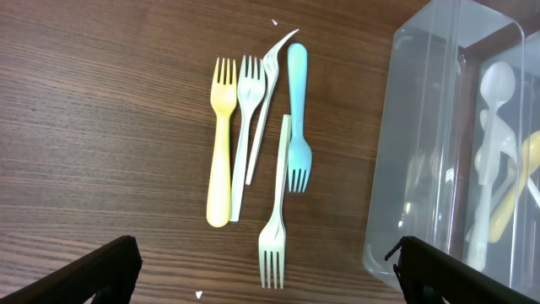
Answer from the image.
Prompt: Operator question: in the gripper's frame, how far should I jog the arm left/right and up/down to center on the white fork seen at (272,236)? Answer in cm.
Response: To line the gripper up with the white fork seen at (272,236) in its own frame, it should move 0.3 centimetres right and 11.6 centimetres down.

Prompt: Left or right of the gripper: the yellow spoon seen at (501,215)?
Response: Right!

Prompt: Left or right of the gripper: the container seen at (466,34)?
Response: Right!

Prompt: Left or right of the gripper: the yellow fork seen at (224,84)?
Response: Left!

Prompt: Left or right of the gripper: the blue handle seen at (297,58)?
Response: Right!

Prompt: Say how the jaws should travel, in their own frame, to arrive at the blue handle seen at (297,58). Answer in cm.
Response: Shift 2.9 centimetres right, 3.4 centimetres up and 23.5 centimetres forward.

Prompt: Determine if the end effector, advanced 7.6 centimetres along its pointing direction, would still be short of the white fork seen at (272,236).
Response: Yes.

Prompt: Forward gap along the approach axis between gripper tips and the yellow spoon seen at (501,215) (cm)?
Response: Roughly 20.3 centimetres ahead of the tips.

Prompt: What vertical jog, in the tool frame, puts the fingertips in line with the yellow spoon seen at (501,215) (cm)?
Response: It's 15.1 centimetres down in the gripper's frame.

